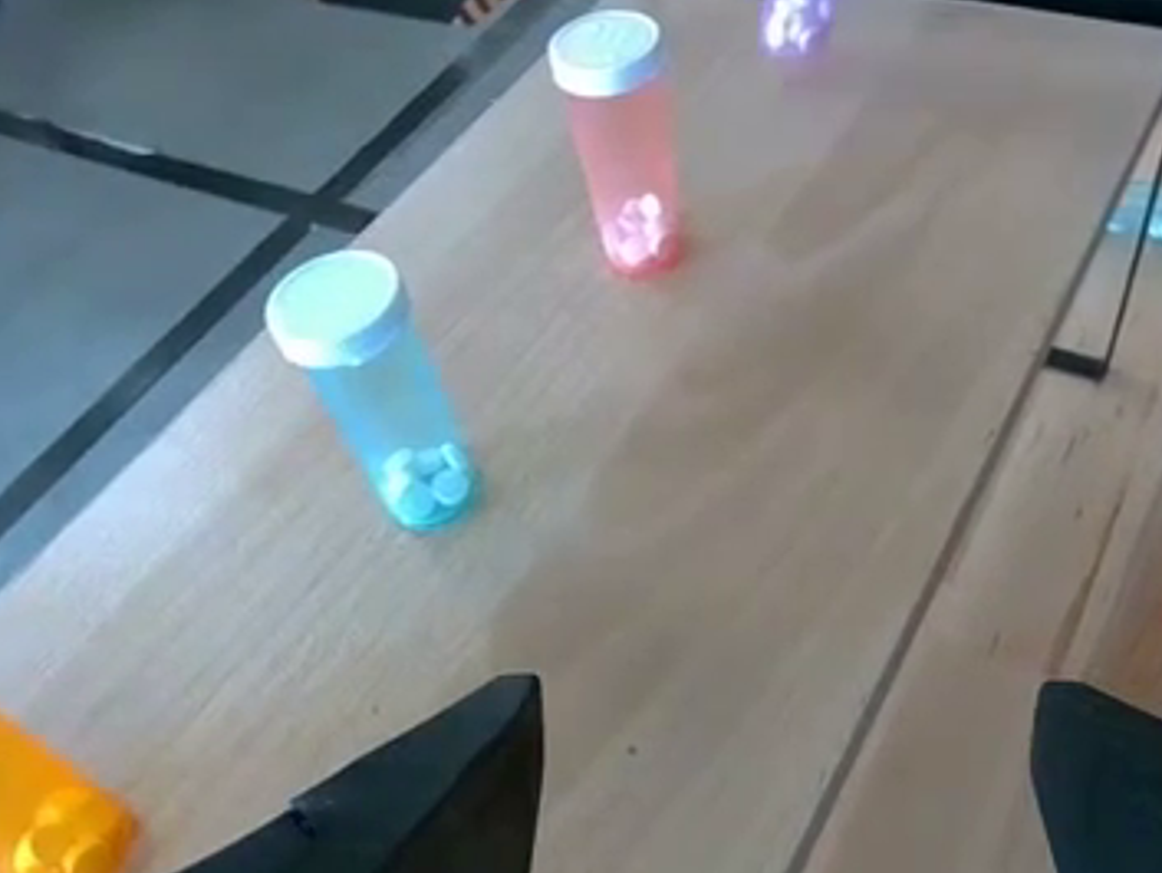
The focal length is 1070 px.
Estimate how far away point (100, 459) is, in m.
1.699
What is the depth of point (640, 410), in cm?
25.8
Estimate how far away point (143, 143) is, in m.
2.282
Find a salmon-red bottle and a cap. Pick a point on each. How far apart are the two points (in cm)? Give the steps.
Salmon-red bottle: pixel (607, 44), depth ~ 24.6 cm
Cap: pixel (343, 304), depth ~ 20.1 cm
Gap across the image ~ 8.4 cm
Depth gap = 24.6 - 20.1 = 4.5 cm
Total distance = sqrt(gap across the image**2 + depth gap**2) = sqrt(8.4**2 + 4.5**2) = 9.5 cm
